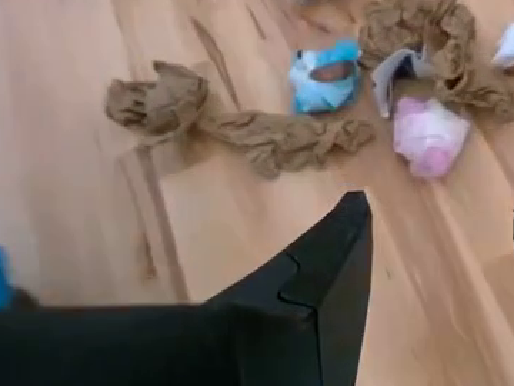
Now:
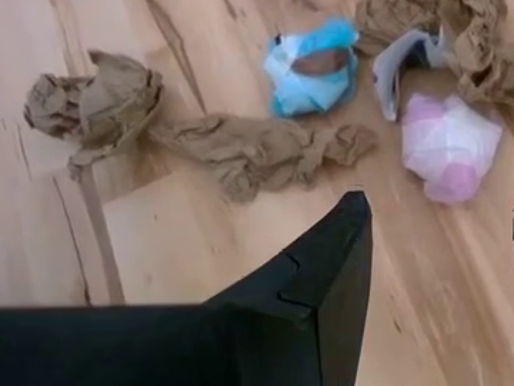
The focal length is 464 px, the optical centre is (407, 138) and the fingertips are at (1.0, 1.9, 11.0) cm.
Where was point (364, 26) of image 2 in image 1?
[366, 45]
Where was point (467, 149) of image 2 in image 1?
[442, 137]
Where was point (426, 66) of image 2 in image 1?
[412, 76]
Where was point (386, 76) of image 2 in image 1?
[382, 83]
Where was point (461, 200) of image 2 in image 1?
[437, 176]
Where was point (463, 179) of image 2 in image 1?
[439, 159]
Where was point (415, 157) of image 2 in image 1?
[403, 144]
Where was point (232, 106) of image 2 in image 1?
[261, 105]
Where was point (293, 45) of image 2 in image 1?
[311, 59]
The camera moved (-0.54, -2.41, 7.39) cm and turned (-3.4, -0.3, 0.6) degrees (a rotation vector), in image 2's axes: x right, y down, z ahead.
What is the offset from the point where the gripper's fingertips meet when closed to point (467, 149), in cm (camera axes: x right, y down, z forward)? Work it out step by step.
In image 1: (442, 137)
Lens distortion: small
With the camera's turn undone = (442, 137) rotated by (3.4, 0.3, -0.6) degrees = (444, 109)
Shift in y = 109 - 149 = -40 px
Pixels from centre = 109 - 138 = -29 px
Depth = (focal length × move down - pixels from centre × move ahead) / shift = (464 × (-2.41) - (-29) × 7.39) / (-40) = (-1118.24 - (-214.31)) / (-40) = -903.93 / (-40) = 22.6 cm
Right of the camera = (x - centre x) × depth / focal length = (467 - 407) × 22.6 / 464 = 2.9 cm
Down from the camera = (y - centre y) × depth / focal length = (149 - 138) × 22.6 / 464 = 0.5 cm
From the fingertips = (right, down, depth) - fingertips = (2.9, 0.5, 22.6) - (1.0, 1.9, 11.0) = (1.9, -1.4, 11.6) cm
Between the fingers? no
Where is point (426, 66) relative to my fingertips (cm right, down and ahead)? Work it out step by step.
In image 1: (412, 76)
Lens distortion: small
With the camera's turn undone = (412, 76) rotated by (3.4, 0.3, -0.6) degrees = (414, 48)
Shift in y = 48 - 66 = -18 px
Pixels from centre = 48 - 138 = -90 px
Depth = (focal length × move down - pixels from centre × move ahead) / shift = (464 × (-2.41) - (-90) × 7.39) / (-18) = (-1118.24 - (-665.1)) / (-18) = -453.14 / (-18) = 25.2 cm
Right of the camera = (x - centre x) × depth / focal length = (426 - 407) × 25.2 / 464 = 1.0 cm
Down from the camera = (y - centre y) × depth / focal length = (66 - 138) × 25.2 / 464 = -3.9 cm
From the fingertips = (right, down, depth) - fingertips = (1.0, -3.9, 25.2) - (1.0, 1.9, 11.0) = (0.0, -5.8, 14.2) cm
Between the fingers? no
